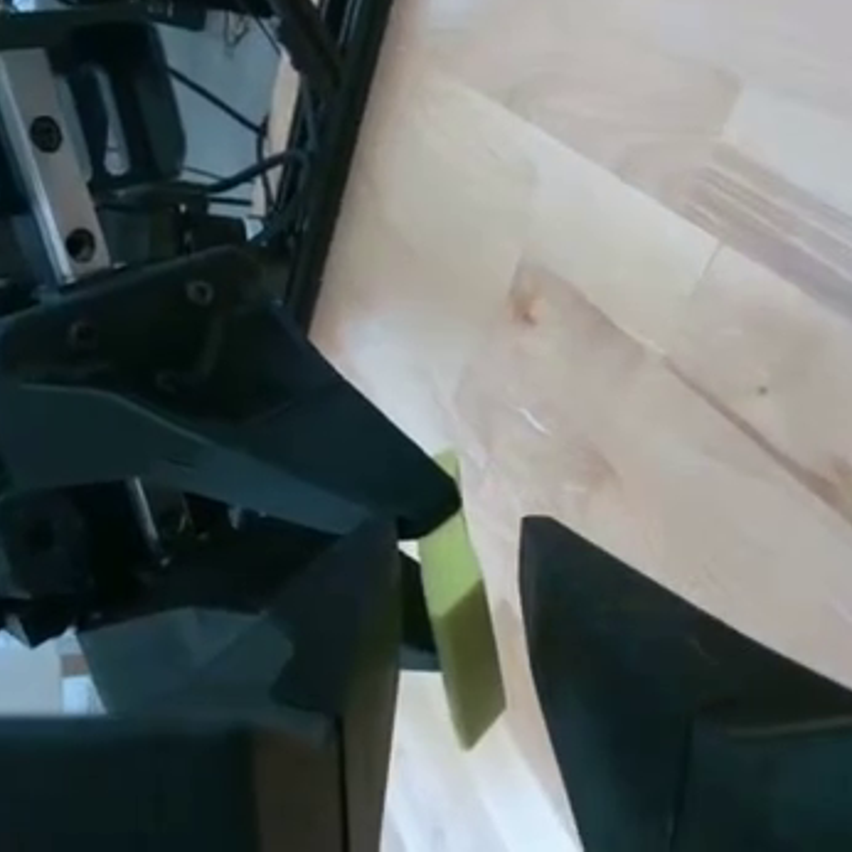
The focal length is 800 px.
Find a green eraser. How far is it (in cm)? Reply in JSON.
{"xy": [451, 572], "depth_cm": 10.7}
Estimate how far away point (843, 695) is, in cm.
6.1
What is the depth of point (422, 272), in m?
0.444
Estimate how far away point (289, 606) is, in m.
0.078
